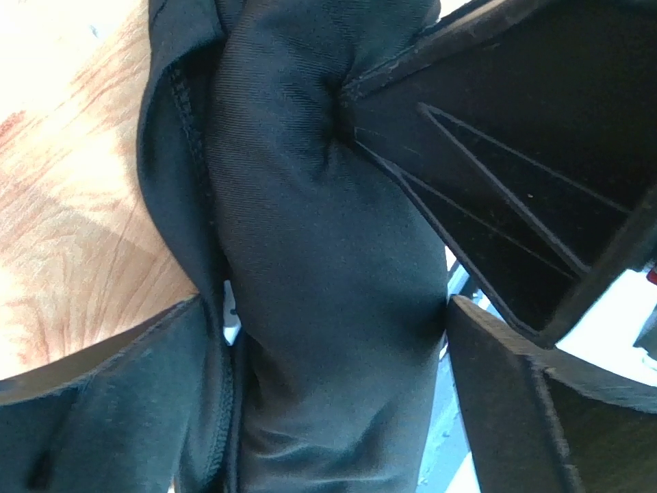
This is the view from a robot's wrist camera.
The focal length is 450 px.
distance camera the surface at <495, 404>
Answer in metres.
0.104 m or so.

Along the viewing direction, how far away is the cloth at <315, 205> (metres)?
The camera is 0.116 m from the cloth at <315, 205>.

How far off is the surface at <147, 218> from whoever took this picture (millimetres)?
Maybe 132 mm.

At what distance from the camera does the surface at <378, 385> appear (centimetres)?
Close to 13.8 cm.

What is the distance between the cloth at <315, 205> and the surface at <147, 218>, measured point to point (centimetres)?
It's about 5.3 cm.

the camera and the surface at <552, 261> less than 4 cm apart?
no

